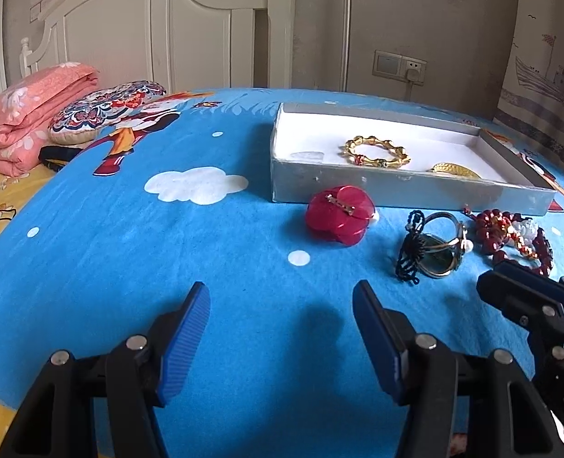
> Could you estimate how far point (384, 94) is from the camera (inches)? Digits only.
32.2
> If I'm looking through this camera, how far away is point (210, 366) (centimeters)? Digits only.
11.0
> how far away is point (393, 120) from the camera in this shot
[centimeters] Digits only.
32.3
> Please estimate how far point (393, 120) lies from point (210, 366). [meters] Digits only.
0.339
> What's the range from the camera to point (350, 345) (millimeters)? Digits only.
120
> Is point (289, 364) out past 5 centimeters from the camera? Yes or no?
yes
